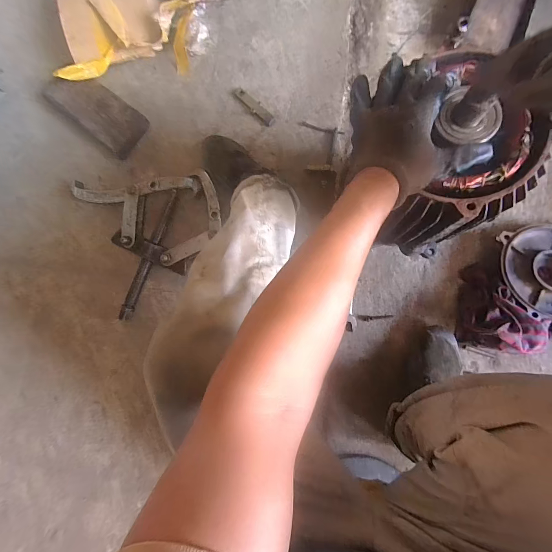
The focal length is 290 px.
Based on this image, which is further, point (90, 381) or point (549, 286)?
point (90, 381)

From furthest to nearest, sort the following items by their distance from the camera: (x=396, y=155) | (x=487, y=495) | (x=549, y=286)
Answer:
(x=549, y=286) → (x=396, y=155) → (x=487, y=495)

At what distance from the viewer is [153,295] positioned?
69.5 cm

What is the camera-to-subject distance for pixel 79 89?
72.4 cm

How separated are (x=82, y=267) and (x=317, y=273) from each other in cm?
72.7

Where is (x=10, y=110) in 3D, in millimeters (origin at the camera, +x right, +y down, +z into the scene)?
(-717, -445, 778)

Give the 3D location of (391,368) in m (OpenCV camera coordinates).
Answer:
(0.242, 0.195, 0.606)

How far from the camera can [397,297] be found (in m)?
0.615

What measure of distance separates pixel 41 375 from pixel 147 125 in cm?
68.2

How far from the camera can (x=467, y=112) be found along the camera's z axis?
0.317 meters

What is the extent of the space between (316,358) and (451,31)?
82.8 centimetres

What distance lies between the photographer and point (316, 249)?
25.2 cm

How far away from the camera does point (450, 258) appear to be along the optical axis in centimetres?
61.3

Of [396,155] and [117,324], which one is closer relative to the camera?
[396,155]

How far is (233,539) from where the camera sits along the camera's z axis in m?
0.145

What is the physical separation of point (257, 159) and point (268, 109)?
13.1 centimetres

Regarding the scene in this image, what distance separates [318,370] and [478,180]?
0.284 metres

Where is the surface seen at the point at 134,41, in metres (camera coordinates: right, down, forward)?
(-0.348, -0.575, 0.708)

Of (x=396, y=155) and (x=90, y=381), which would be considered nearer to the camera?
(x=396, y=155)

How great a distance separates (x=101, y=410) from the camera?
68.7 centimetres

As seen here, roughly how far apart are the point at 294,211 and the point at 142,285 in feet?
1.306

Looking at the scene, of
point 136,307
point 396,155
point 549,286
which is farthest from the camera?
point 136,307

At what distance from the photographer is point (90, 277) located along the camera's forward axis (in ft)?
2.393
